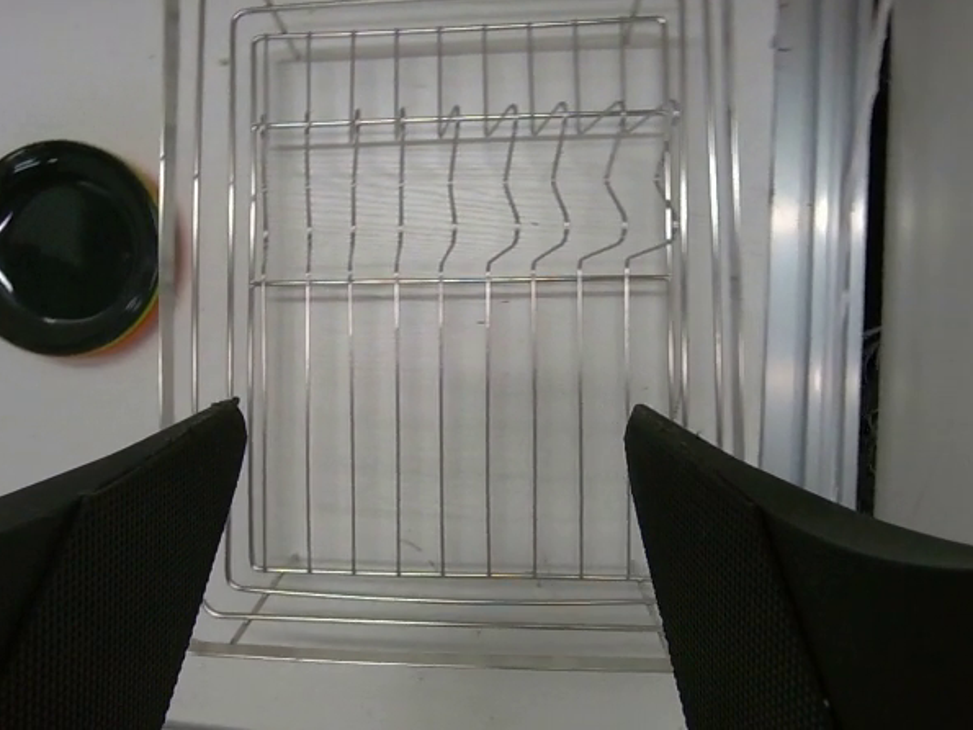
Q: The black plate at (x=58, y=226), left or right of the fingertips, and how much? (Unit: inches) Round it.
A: 11 inches left
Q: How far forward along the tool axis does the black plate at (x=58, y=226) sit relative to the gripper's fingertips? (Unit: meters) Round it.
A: 0.27 meters
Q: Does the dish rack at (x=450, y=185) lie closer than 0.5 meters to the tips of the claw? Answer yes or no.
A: yes
